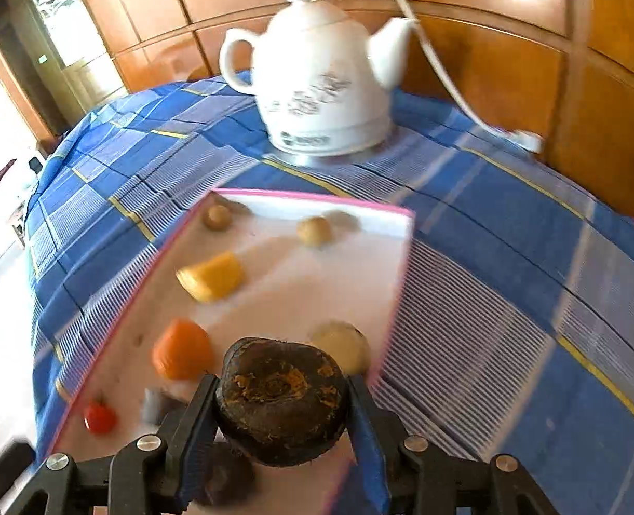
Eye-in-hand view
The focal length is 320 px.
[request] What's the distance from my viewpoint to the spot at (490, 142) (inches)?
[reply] around 13.4 inches
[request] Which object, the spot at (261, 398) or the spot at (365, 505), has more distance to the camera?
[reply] the spot at (365, 505)
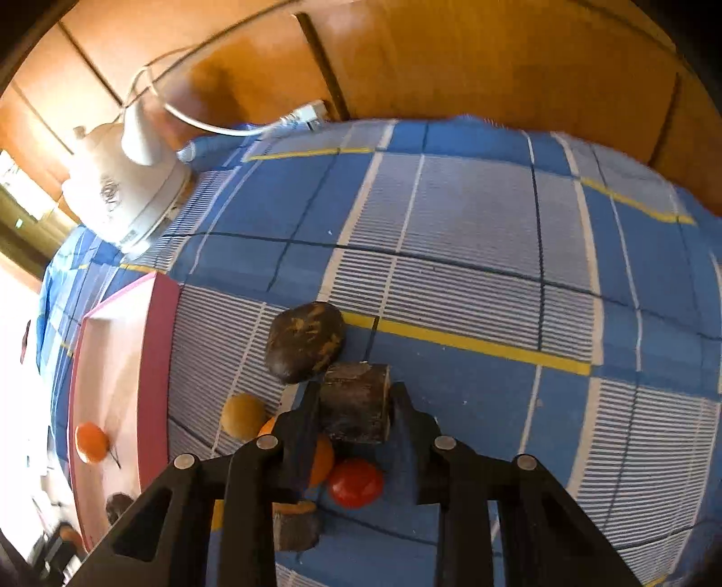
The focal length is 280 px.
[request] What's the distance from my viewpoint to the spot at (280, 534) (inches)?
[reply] around 3.9 inches
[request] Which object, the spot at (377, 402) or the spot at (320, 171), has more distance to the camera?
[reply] the spot at (320, 171)
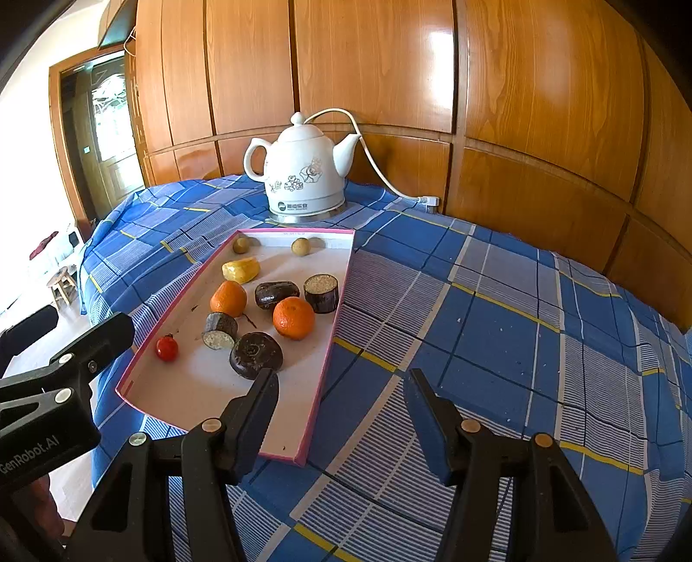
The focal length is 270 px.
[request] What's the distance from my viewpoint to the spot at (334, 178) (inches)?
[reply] around 17.1 inches
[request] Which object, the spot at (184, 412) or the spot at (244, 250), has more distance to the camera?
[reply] the spot at (244, 250)
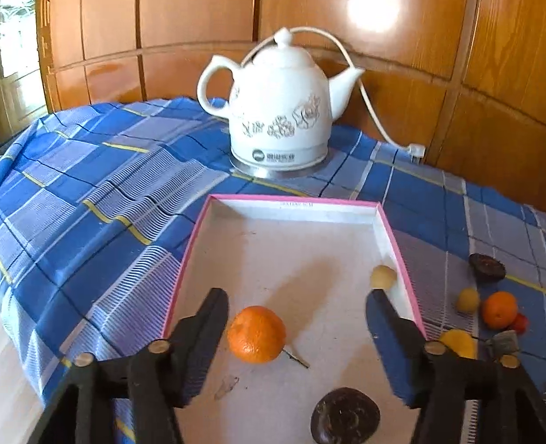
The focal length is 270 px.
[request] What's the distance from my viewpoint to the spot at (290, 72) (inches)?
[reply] around 12.0 inches
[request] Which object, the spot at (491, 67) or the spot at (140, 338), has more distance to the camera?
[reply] the spot at (491, 67)
